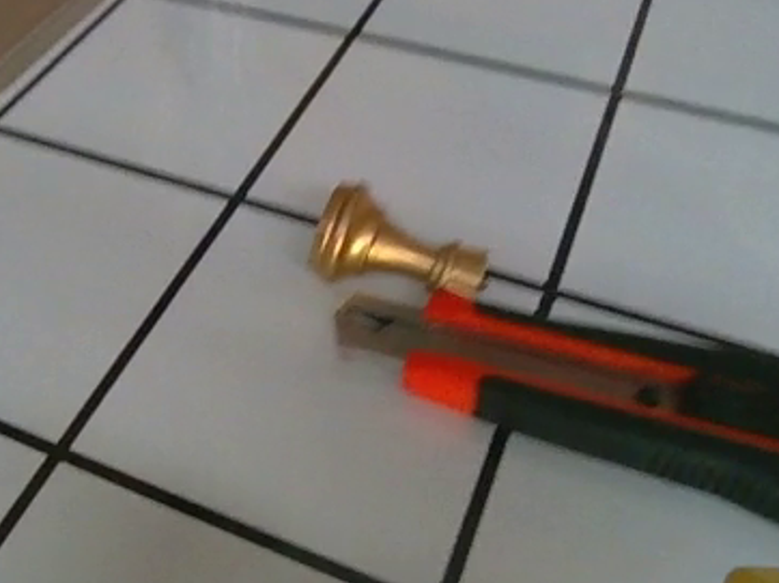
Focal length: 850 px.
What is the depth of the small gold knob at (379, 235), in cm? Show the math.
Physical span ≈ 4.7 cm
Endpoints: (318, 228), (484, 249)
Span in pixels = √((484 - 318)² + (249 - 228)²) = 167 px
Distance = focal length · physical span / span in pixels = 850 · 4.7 / 167 = 23.9 cm
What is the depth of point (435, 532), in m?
0.20
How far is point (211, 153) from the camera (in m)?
0.29
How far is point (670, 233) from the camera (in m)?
0.26
